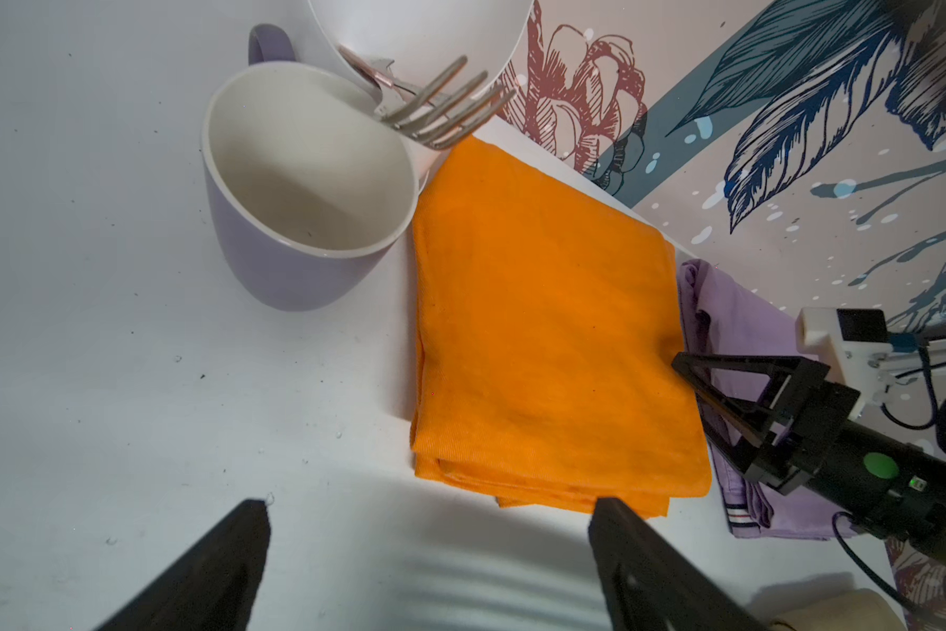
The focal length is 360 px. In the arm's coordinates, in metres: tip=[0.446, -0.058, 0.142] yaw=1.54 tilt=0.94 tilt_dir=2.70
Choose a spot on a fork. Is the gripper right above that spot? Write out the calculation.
Fork: at (422, 128)
Going straight down, the gripper lands at: (325, 484)
Error right in the picture ≈ -0.004 m
Error up in the picture ≈ 0.125 m
Picture right, in the arm's axes = (cos(yaw), sin(yaw)) = (cos(1.54), sin(1.54)) = (0.031, 1.000)
Picture up, in the arm's axes = (-sin(yaw), cos(yaw)) = (-1.000, 0.031)
Move = error right × picture right + error up × picture up = -0.004 × (0.031, 1.000) + 0.125 × (-1.000, 0.031) = (-0.125, 0.000) m
Target = tip + move = (0.446, -0.058) + (-0.125, 0.000) = (0.321, -0.058) m
Distance to move = √((-0.125)² + 0.000²) = 0.125 m
Lined up (within 0.02 m)? 0.125 ≥ 0.02, so no
